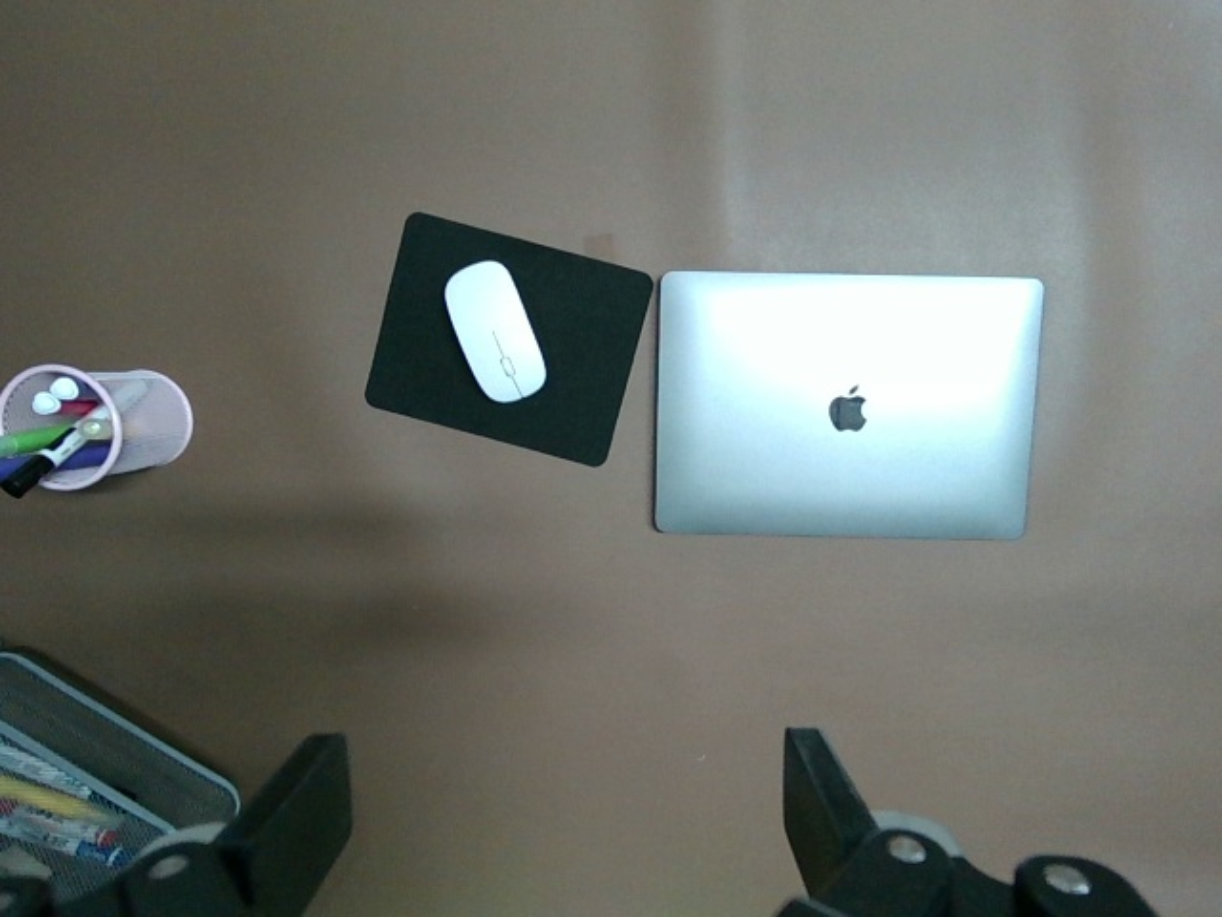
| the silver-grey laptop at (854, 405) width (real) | 8.2 inches |
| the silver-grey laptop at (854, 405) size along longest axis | 11.9 inches |
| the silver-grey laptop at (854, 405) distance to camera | 23.4 inches |
